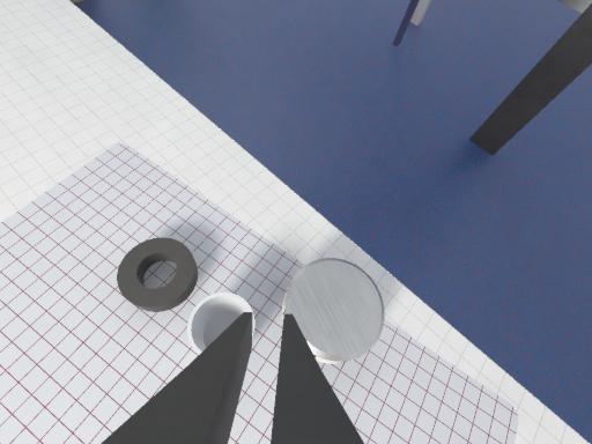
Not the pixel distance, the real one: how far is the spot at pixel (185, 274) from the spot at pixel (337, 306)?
Around 0.13 m.
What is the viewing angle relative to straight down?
Around 30°.
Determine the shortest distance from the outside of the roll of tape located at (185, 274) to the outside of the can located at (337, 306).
Around 0.08 m.
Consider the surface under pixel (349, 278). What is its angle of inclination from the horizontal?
Around 0°.
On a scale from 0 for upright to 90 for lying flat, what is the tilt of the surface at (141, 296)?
Around 90°.
